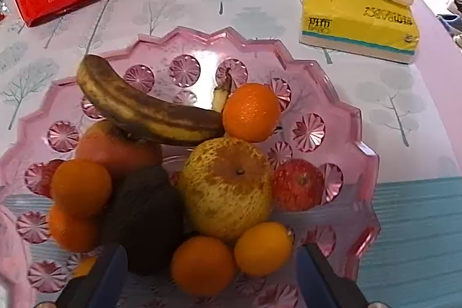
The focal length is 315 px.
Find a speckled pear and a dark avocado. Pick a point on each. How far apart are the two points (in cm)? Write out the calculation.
Speckled pear: pixel (228, 189), depth ≈ 18.3 cm
Dark avocado: pixel (148, 220), depth ≈ 17.7 cm
Offset across the image ≈ 4.9 cm
Depth offset = 18.3 - 17.7 = 0.6 cm
Total distance = √(offset across the image² + depth offset²) = √(4.9² + 0.6²) = 4.9 cm
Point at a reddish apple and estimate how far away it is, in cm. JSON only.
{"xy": [118, 150], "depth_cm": 21.0}
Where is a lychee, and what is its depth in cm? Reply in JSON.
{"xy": [297, 184], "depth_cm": 18.0}
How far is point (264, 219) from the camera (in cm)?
19.5
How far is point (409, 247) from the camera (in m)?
0.205
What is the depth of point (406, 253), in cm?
20.3
